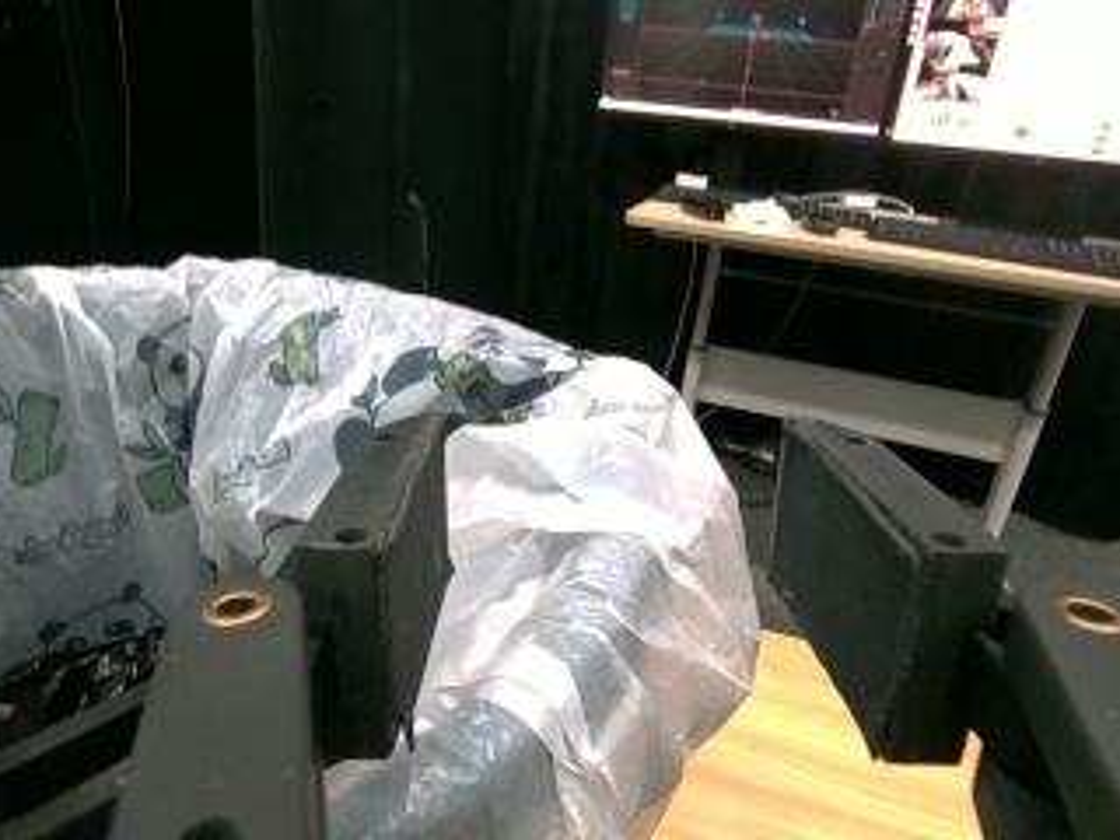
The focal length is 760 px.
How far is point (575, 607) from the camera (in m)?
0.120
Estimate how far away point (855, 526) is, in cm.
8.3
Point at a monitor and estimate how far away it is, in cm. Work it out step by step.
Position in the image: (733, 61)
Endpoints: (603, 68), (897, 68)
Size in pixels = 897 − 603 = 294 px
Physical size ≈ 58.9 cm
Depth = focal length × physical size ÷ size in pixels = 760 × 58.9 ÷ 294 = 152.3 cm
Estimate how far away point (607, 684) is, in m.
0.108
